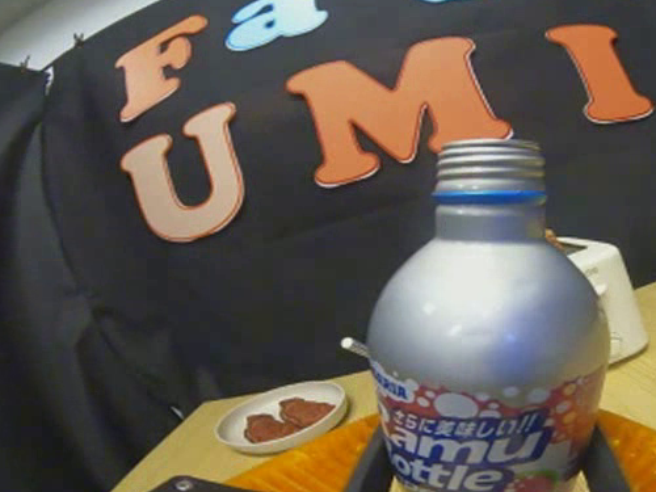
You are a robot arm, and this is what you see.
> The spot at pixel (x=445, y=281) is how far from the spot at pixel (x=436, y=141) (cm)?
65.3 centimeters.
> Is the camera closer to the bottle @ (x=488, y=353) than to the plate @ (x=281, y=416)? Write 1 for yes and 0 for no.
1
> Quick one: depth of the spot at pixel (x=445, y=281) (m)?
0.095 meters.
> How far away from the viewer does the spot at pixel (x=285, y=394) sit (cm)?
66.6 centimeters.
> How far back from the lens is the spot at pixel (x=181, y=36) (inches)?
32.1 inches.
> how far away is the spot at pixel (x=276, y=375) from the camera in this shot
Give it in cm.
83.8 centimeters.
